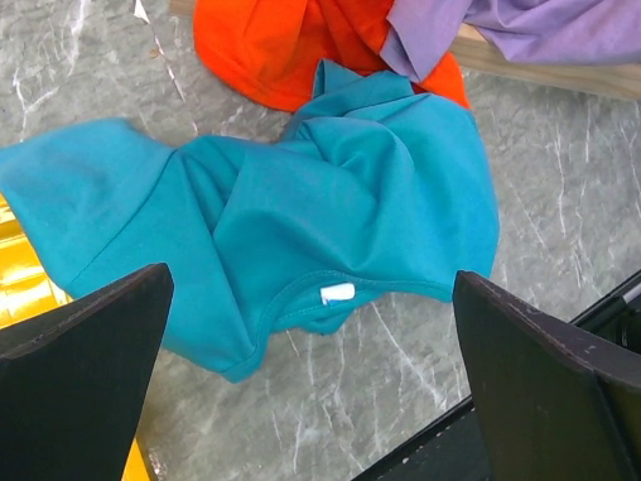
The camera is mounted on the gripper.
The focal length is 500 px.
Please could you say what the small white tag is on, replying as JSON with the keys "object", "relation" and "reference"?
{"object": "small white tag", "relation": "on", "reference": "teal cloth"}
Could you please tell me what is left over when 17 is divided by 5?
The remainder is 2.
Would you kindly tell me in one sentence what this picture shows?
A robot's or hand-held gripper's two dark jaws are over a crumpled teal cloth on a grey floor, with orange and purple cloths at the top and a yellow object at the left edge.
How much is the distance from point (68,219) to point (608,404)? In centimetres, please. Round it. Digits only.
29
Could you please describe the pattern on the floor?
The floor is grey with pale, marble-like veins.
